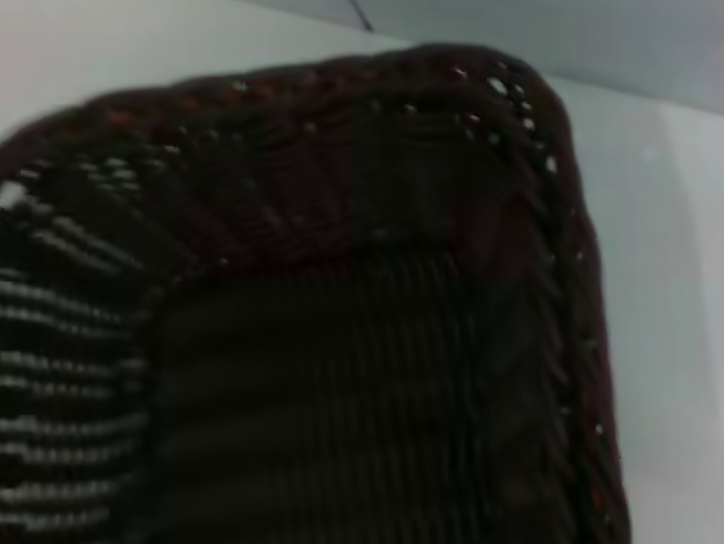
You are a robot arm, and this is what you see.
I want the one farther from the camera, point (322, 261) or point (43, 21). Reply in plain English.
Point (43, 21), I'd say.

Distance of the basket at pixel (314, 386) from the lens? Reply in plain English.
Close to 34.6 cm.

Depth reading at point (334, 528)? Reply in plain English.
Around 32.9 cm.

Judge whether point (301, 486) lies more than 16 cm away from the camera. Yes or no?
yes

Tell me the distance from the viewpoint to point (605, 146). Reply in plain English.
I'd estimate 33.4 cm.

Camera-to-point (405, 254) range? Reply in plain English.
The depth is 34.8 cm.

Work out how far point (333, 446) is from the camera's viewpoint. Reply in plain English.
Roughly 33.7 cm.

